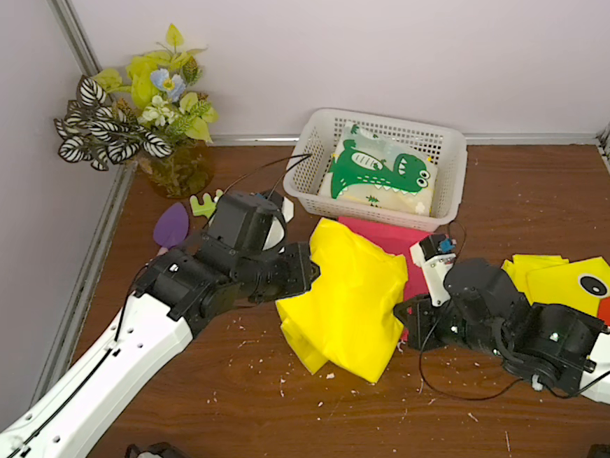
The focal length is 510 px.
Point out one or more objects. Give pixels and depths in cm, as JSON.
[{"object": "dinosaur print folded raincoat", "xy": [373, 167], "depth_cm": 108.4}, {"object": "artificial plant in vase", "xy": [157, 113], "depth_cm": 96.2}]
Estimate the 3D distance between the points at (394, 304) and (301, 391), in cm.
25.7
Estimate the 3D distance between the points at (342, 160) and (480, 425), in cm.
55.9
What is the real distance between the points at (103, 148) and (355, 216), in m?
0.49
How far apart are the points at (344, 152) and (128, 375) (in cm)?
71.4
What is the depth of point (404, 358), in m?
0.89
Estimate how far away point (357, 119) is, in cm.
115.0
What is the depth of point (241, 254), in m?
0.57
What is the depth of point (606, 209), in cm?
111.4
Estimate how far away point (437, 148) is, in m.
1.13
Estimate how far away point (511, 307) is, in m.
0.55
